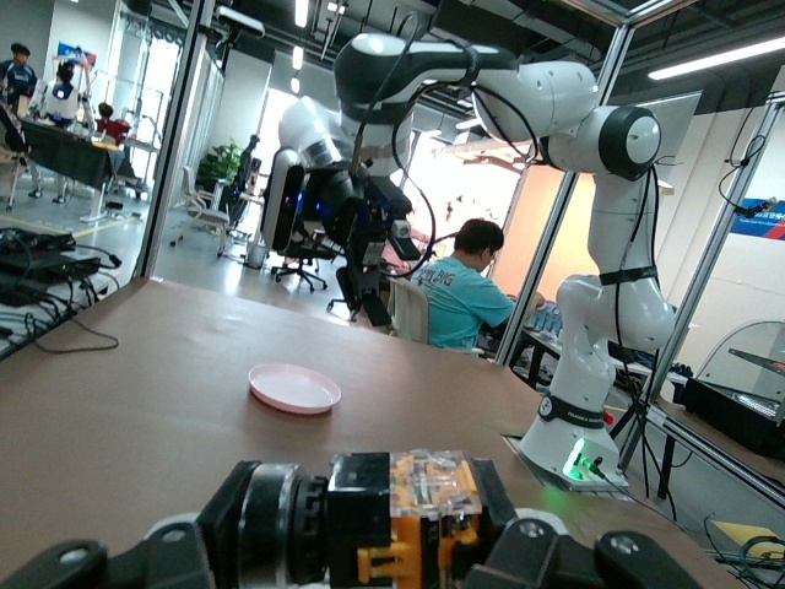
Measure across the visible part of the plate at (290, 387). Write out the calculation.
True size ≈ 17.9 cm
Opposite edges: (250, 380), (340, 398)
Apparent size = √((340 − 250)² + (398 − 380)²) = 92 px
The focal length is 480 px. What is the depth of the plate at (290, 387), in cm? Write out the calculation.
Distance from the camera = focal length × true size / apparent size = 480 × 17.9 / 92 = 93.4 cm
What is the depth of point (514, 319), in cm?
168.3
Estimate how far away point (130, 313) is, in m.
1.113
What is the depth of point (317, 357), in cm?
120.6
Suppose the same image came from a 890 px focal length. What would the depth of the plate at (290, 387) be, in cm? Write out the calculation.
Distance from the camera = focal length × true size / apparent size = 890 × 17.9 / 92 = 173.2 cm
